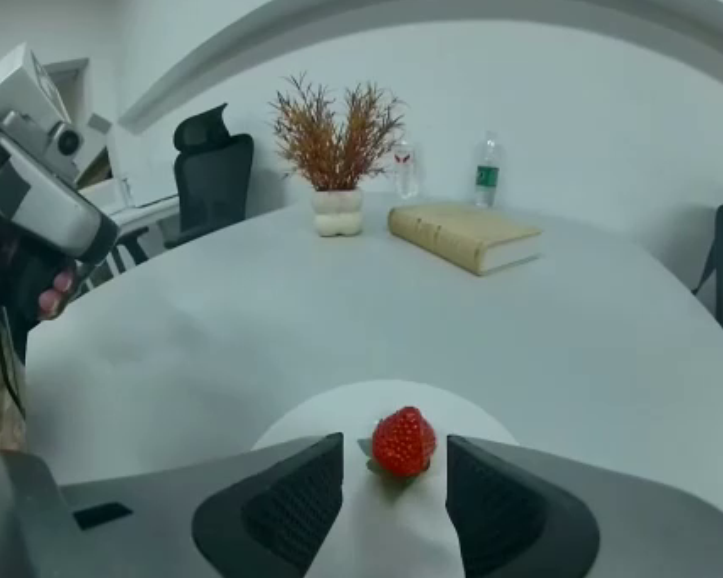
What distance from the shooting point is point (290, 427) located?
134mm

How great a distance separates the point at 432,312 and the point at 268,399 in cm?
16.2

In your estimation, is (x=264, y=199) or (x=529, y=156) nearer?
(x=529, y=156)

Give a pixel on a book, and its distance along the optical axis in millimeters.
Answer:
(463, 239), 318 millimeters

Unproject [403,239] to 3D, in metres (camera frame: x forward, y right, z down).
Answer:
(0.440, 0.072, -0.086)

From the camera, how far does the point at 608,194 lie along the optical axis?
0.523 metres

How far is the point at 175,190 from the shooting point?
1375 millimetres

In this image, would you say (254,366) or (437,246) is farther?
(437,246)

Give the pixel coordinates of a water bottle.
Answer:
(488,170)

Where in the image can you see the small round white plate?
(297, 419)

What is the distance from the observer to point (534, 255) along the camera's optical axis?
1.169 ft

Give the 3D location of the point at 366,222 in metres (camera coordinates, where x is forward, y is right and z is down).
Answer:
(0.547, 0.010, -0.142)

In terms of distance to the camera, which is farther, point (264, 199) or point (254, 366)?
point (264, 199)

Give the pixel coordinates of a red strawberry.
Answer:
(405,441)

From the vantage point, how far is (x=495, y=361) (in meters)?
0.174

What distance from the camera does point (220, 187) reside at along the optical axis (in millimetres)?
983

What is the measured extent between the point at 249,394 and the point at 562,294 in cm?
34.3

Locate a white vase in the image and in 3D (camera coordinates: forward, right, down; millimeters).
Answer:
(336, 199), at (436, -45, -154)

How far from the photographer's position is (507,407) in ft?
0.448

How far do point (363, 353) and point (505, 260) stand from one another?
0.816ft

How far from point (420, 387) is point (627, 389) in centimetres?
17.0

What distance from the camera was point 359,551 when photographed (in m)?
0.076
